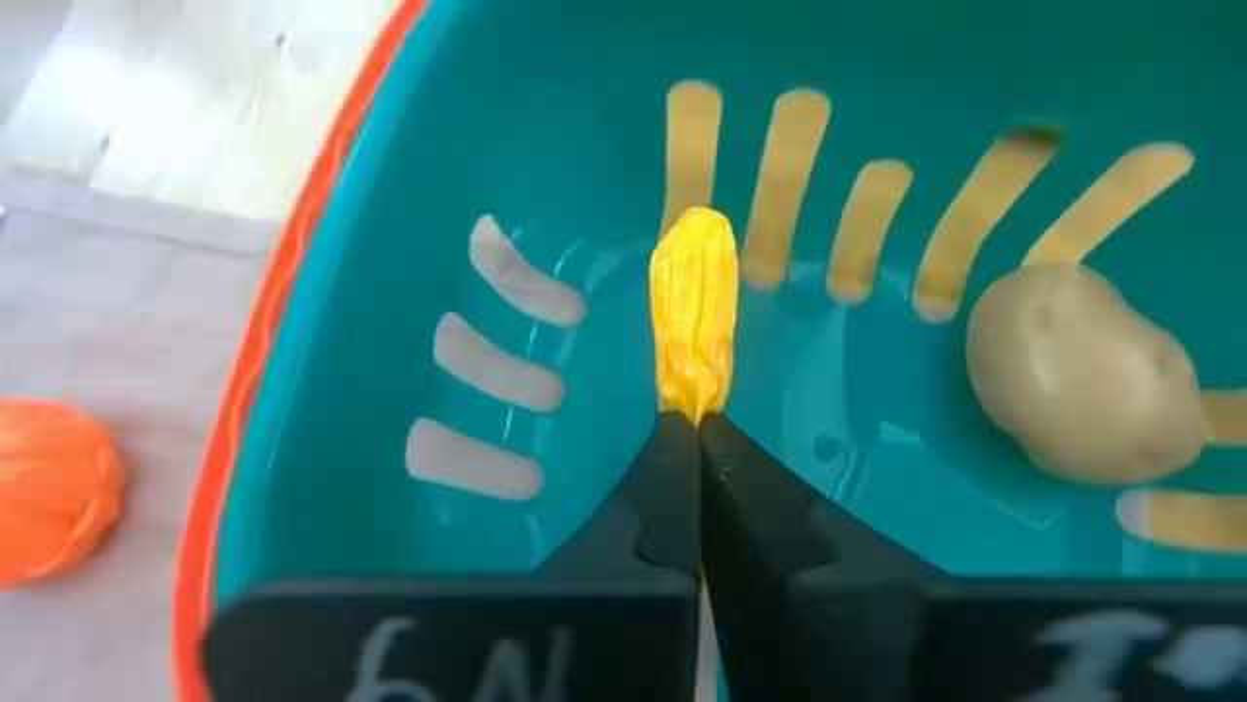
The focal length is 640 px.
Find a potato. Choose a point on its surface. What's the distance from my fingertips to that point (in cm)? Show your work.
Where the fingertips would meet: pixel (683, 459), depth ≈ 10.9 cm
Potato: pixel (1084, 383), depth ≈ 15.5 cm
Ahead = object depth − fingertip depth = 15.5 − 10.9 = 4.6 cm
Right of the fingertips ≈ 10.3 cm
Down from the fingertips ≈ -1.1 cm
Total distance = √(ahead² + right² + down²) = √(4.6² + 10.3² + (-1.1)²) = 11.3 cm
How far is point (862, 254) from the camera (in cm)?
19.4
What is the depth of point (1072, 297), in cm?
16.1
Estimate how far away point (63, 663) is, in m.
0.18
